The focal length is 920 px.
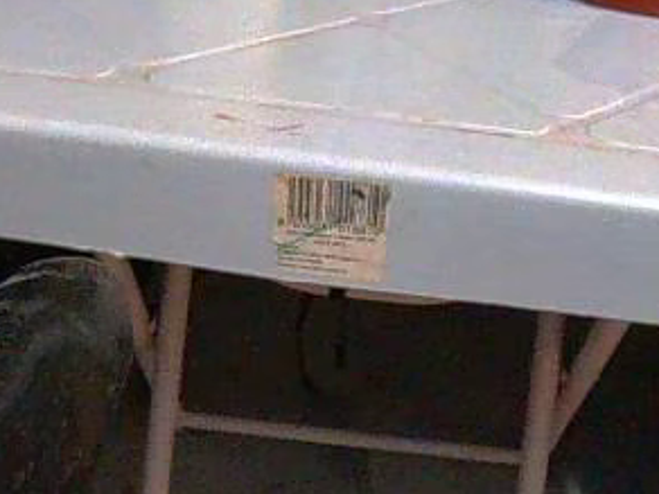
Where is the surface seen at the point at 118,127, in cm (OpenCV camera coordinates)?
(-5.9, -3.4, 26.2)

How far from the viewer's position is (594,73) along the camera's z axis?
1.090 feet

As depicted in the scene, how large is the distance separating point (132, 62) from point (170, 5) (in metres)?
0.065

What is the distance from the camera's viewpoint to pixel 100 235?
0.275 m

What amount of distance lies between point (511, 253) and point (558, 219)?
1.6cm

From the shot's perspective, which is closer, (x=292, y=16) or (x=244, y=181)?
(x=244, y=181)

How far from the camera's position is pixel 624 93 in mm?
316

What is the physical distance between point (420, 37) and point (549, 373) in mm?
441

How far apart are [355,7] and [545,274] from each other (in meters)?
0.164

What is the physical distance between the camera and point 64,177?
267mm

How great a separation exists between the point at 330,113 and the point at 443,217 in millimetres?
52

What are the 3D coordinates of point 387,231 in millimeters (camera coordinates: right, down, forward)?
(16, -4, 260)

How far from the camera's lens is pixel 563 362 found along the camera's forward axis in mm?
764

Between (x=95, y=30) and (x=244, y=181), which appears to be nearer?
(x=244, y=181)

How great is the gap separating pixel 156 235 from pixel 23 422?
0.666 ft

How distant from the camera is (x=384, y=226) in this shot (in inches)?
10.23

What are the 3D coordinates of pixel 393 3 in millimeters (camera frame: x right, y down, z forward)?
(27, -102, 386)

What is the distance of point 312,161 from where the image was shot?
0.257 metres

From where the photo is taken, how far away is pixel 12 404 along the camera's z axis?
0.071 meters

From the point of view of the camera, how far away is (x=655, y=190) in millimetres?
254
